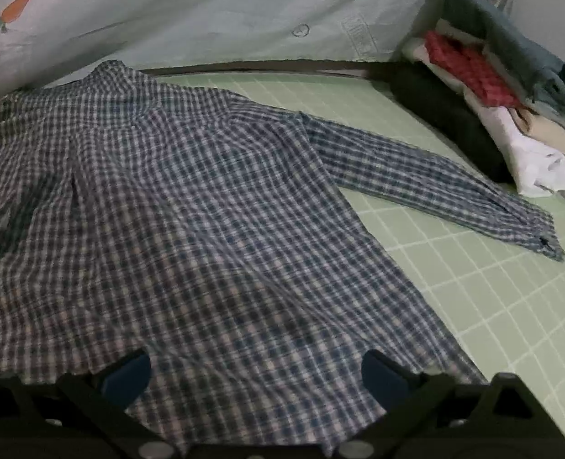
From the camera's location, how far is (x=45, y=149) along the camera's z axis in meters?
0.282

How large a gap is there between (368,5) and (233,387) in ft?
1.890

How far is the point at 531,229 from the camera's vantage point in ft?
1.166

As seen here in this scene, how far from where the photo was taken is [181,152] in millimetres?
303

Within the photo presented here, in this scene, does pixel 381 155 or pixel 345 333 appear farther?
pixel 381 155

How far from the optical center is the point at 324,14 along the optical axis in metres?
0.463

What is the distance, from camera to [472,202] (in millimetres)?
372

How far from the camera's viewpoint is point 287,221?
280 millimetres

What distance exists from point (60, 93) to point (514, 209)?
62.6cm

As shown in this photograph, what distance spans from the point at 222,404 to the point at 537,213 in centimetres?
47.0

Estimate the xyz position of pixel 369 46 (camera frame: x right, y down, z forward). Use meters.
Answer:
(0.161, -0.338, 0.544)

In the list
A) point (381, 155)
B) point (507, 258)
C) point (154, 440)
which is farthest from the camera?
point (381, 155)

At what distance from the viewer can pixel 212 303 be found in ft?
0.672

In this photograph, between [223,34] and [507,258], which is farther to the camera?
[223,34]

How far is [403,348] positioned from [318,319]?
2.62 inches

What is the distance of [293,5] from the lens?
17.23 inches

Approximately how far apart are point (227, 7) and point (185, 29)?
0.230 ft

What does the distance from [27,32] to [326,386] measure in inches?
20.28

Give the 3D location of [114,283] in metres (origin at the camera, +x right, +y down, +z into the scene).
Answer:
(-0.111, 0.034, 0.204)

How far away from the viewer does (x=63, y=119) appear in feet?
1.042

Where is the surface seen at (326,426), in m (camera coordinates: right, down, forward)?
(0.026, 0.108, 0.165)

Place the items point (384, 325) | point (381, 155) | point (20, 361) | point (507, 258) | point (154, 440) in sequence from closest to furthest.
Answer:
point (154, 440), point (20, 361), point (384, 325), point (507, 258), point (381, 155)

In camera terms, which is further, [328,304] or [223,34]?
[223,34]
